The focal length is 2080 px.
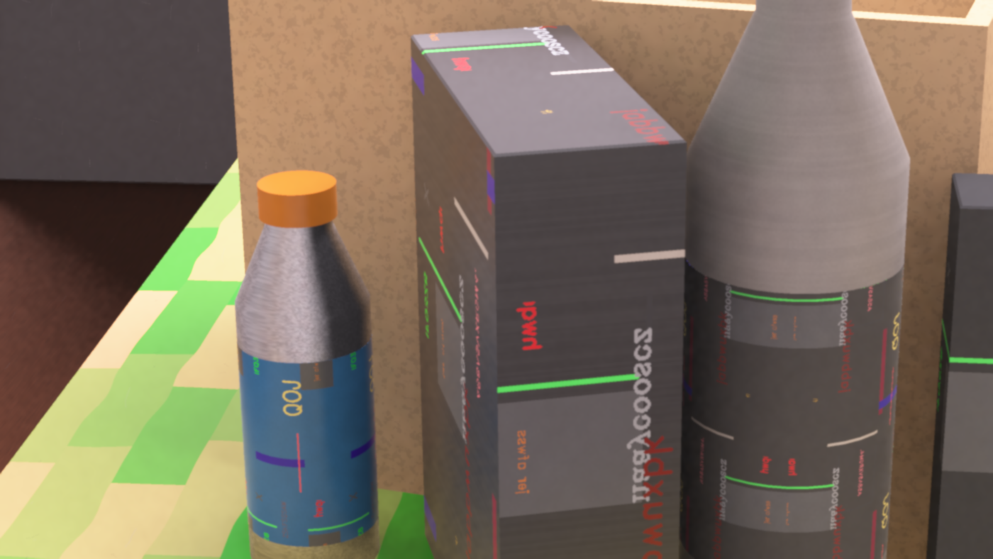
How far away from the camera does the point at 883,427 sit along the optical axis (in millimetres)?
723

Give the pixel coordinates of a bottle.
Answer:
[306,381]

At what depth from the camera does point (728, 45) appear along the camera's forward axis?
774 mm

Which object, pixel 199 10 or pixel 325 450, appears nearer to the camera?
pixel 325 450

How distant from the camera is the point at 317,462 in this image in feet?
2.626

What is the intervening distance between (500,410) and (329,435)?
0.488 feet

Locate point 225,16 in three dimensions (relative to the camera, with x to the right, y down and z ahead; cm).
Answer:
(-42.9, -41.6, 328.5)

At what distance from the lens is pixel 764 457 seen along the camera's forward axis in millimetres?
713

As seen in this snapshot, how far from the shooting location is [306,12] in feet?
2.712

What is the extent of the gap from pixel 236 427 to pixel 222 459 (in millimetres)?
34

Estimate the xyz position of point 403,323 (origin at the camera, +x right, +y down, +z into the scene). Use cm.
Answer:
(-3.8, 1.8, 86.1)

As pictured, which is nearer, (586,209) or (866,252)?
(586,209)

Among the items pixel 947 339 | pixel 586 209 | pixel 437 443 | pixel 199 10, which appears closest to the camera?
pixel 586 209

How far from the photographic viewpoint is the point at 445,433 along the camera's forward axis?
2.548ft

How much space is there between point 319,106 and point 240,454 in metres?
0.178

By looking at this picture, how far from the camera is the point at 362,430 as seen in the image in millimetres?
809

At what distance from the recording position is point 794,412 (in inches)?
27.74

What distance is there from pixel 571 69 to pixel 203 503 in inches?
10.80
